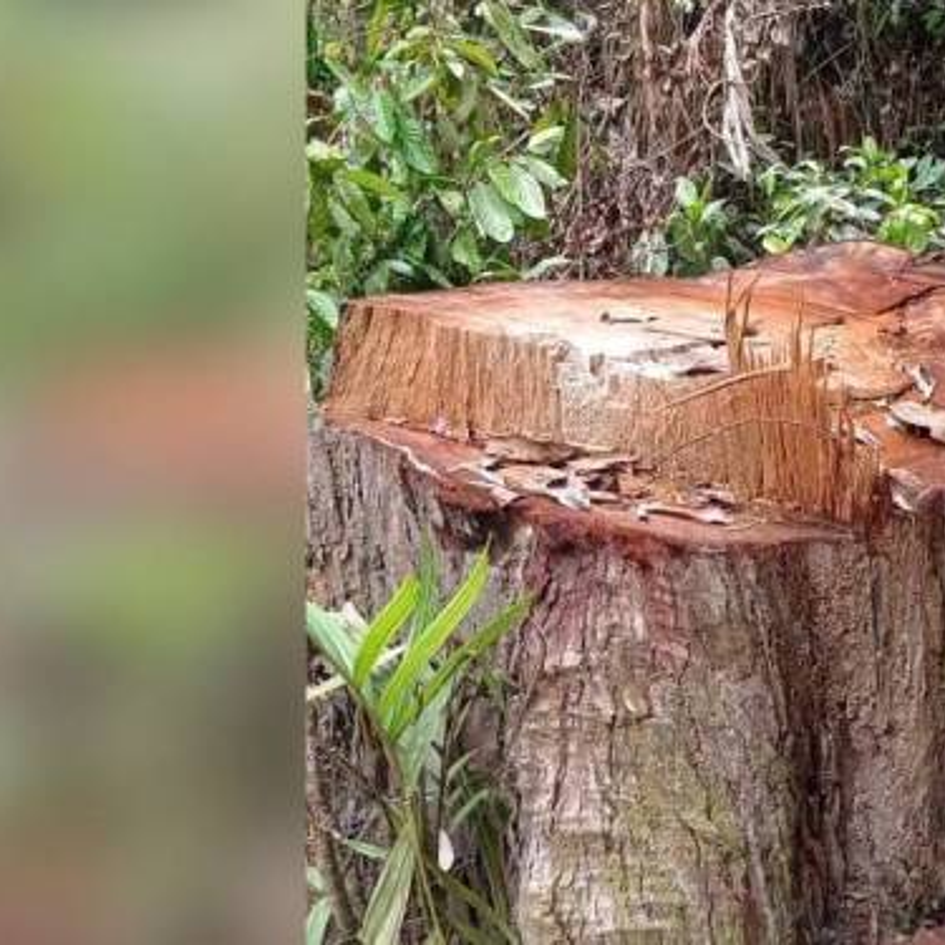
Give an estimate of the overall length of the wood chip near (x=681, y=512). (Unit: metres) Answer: around 0.12 meters
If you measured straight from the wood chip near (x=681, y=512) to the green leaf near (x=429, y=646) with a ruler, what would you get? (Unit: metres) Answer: Best guess: 0.36 meters.
